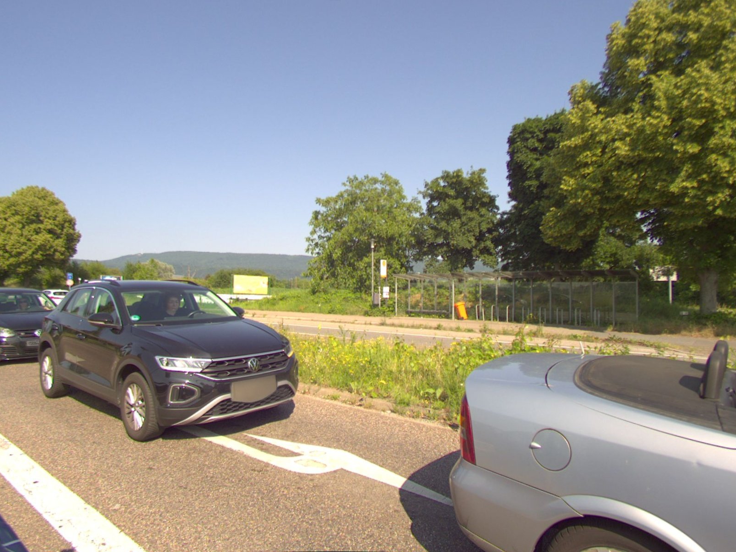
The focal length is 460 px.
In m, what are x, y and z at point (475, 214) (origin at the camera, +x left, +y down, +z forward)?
(-7.57, -4.24, 32.89)

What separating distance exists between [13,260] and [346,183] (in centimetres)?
5481

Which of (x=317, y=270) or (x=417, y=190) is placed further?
(x=317, y=270)

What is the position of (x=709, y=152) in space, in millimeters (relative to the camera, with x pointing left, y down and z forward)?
(-10936, -3871, 15470)

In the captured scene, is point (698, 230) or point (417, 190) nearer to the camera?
point (698, 230)

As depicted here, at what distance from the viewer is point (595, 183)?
19.3m

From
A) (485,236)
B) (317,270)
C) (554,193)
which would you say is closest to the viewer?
(554,193)

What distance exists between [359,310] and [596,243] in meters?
15.1

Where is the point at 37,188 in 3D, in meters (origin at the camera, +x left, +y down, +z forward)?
(52.75, -13.52, 69.98)

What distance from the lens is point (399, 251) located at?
1339 inches

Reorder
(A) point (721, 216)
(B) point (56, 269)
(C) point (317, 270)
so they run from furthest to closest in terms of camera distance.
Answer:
(B) point (56, 269) > (C) point (317, 270) > (A) point (721, 216)

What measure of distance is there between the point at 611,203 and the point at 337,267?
763 inches

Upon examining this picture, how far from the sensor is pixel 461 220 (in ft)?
110

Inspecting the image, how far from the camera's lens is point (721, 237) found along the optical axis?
19.4m

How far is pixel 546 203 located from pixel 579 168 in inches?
128

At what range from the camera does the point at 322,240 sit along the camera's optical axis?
38476 mm

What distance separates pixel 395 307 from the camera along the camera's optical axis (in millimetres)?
28021

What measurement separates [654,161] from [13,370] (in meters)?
20.2

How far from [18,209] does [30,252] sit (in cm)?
725

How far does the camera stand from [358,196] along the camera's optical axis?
3660 cm

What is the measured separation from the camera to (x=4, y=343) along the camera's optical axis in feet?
25.9

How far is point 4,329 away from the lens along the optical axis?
26.9 ft

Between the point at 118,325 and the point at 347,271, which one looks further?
the point at 347,271
